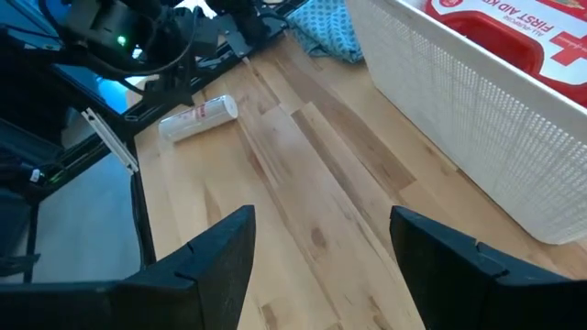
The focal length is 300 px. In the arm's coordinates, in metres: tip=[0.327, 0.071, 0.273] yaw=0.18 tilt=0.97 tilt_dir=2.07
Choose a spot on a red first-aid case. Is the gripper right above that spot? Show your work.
Red first-aid case: pixel (530, 31)
Spot straight below the gripper: (411, 302)
Gap right in the picture ≈ 0.187 m
Gap up in the picture ≈ 0.263 m
Picture right, in the arm's axes = (cos(yaw), sin(yaw)) = (cos(0.18), sin(0.18)) = (0.984, 0.179)
Picture up, in the arm's axes = (-sin(yaw), cos(yaw)) = (-0.179, 0.984)
Move = gap right × picture right + gap up × picture up = 0.187 × (0.984, 0.179) + 0.263 × (-0.179, 0.984) = (0.137, 0.292) m
New position = tip + move = (0.327, 0.071) + (0.137, 0.292) = (0.464, 0.363) m
Distance to move = √(0.137² + 0.292²) = 0.323 m
Lined up (within 0.02 m)? 0.323 ≥ 0.02, so no
